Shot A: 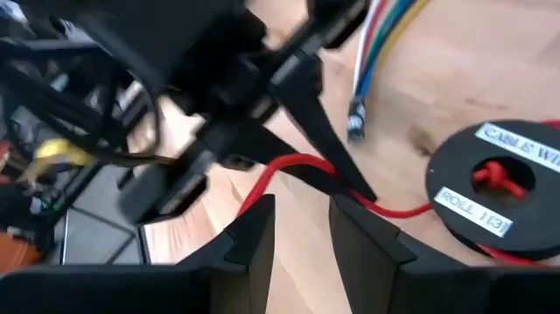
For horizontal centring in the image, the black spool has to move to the left.
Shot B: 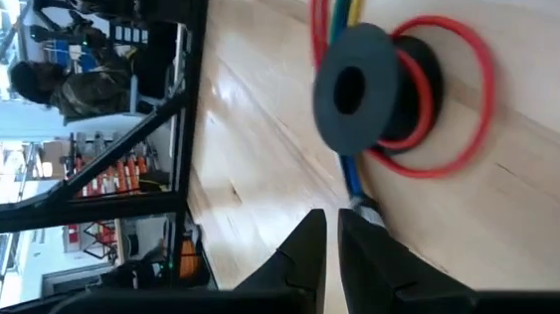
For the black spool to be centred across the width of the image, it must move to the left.
